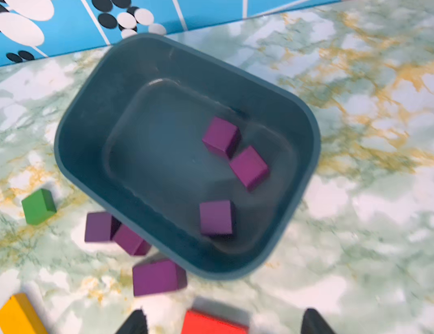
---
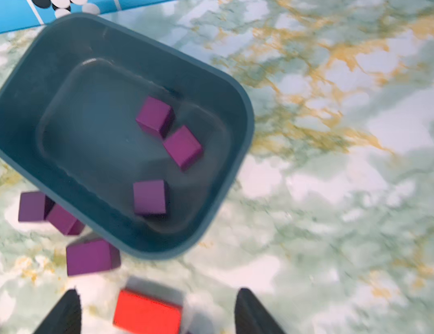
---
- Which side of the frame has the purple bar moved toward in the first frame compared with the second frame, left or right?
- right
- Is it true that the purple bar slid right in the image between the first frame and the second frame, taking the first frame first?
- no
